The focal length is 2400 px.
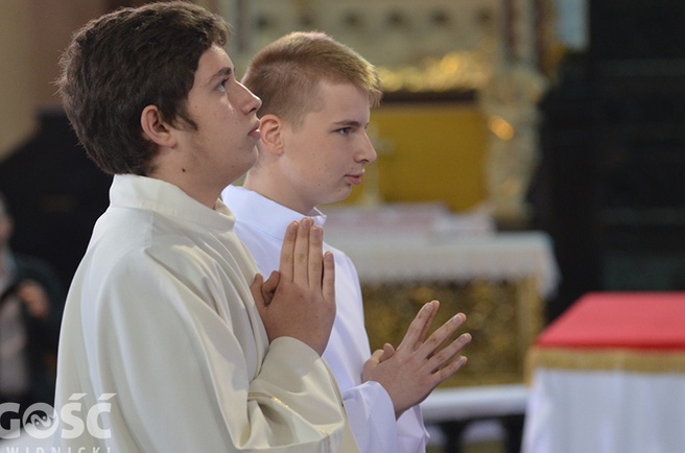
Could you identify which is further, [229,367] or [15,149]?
[15,149]

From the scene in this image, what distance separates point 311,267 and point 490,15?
14527mm

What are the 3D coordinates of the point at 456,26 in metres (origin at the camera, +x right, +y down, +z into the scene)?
(0.85, -1.49, 17.93)

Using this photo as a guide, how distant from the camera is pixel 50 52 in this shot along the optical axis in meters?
20.8

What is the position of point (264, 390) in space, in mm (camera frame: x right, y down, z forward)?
(-105, 222, 3240)

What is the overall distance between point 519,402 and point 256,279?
5.78 meters

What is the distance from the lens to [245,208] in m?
4.20

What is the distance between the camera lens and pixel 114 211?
3298 millimetres

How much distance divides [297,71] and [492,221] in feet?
40.3

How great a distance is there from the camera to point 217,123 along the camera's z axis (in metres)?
3.32

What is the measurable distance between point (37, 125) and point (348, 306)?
1537 cm

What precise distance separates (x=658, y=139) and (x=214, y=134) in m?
15.3

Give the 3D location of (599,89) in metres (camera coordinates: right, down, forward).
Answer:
(1.95, -1.04, 18.21)

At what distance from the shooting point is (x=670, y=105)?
18269mm

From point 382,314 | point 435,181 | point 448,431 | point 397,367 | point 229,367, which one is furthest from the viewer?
point 435,181

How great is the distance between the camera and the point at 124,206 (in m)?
3.29

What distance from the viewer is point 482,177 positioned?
17880 mm

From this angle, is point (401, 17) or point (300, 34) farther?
point (401, 17)

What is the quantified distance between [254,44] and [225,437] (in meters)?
14.8

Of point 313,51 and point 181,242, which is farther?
point 313,51

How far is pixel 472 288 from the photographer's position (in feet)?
50.0

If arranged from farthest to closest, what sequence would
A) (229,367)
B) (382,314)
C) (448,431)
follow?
(382,314), (448,431), (229,367)

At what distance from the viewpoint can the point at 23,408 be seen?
38.9 feet
